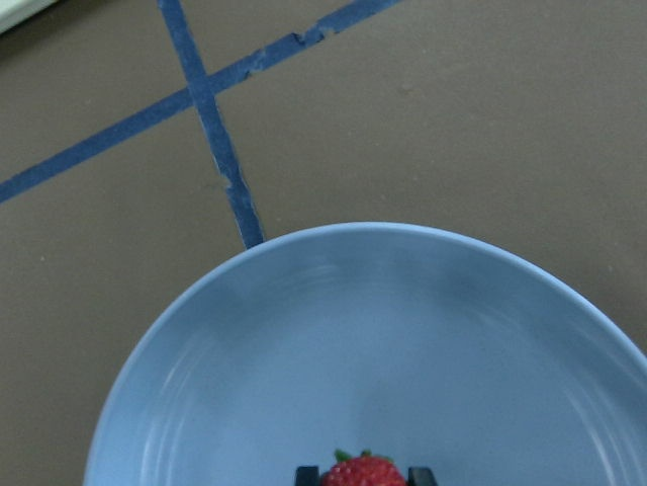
From this vantage point, how far off is the spot at pixel (618,98)? Report lengths in centimeters. A rough figure will do.
Answer:
17 cm.
Estimate how far from the lens the spot at pixel (215,29) is. Report lengths in centimeters. A rough figure will do.
Answer:
21 cm.
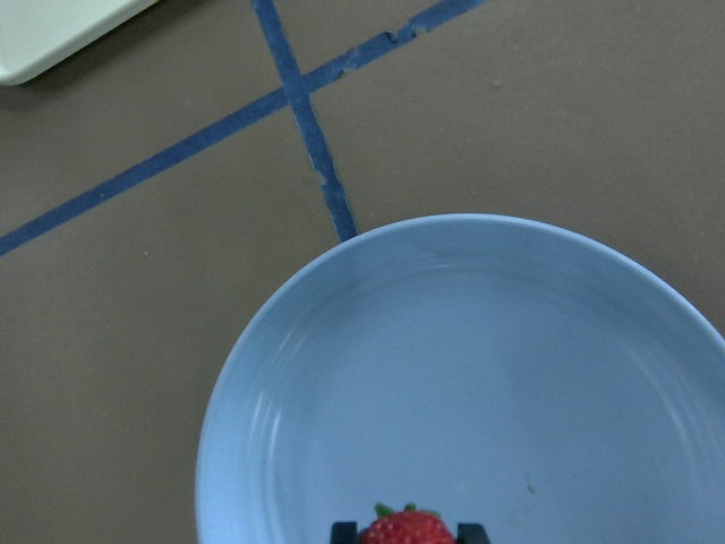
From this vantage point, how far off is the spot at pixel (250,159)? Report lengths in centimeters. A rough figure will do.
Answer:
24 cm.
Estimate how far from the lens the spot at pixel (566,379) is. Report lengths in centimeters. A rough figure will do.
Answer:
19 cm.
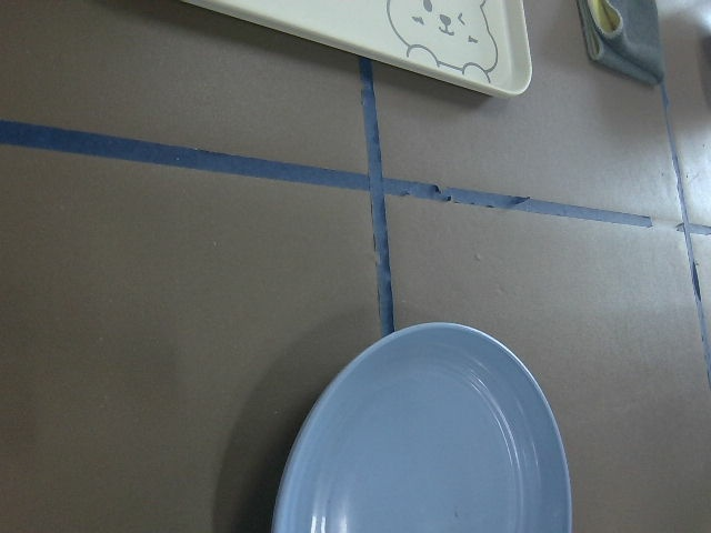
From this vantage point, how far off is the spot at pixel (308,119)? Report lengths in centimeters. A rough figure will do.
Answer:
28 cm.
Estimate how far from the lens the spot at pixel (418,498) is. Report lengths in centimeters. A rough figure will do.
Answer:
28 cm.
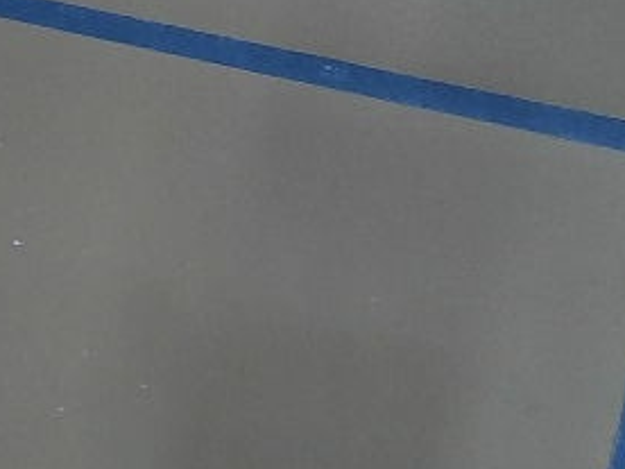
From this vantage point, how far off is the spot at pixel (585,39)? Report lengths in centimeters. A rough figure will do.
Answer:
34 cm.
Estimate how far from the lens the spot at pixel (134,424) is. Report lengths in centimeters. A rough figure will do.
Answer:
35 cm.
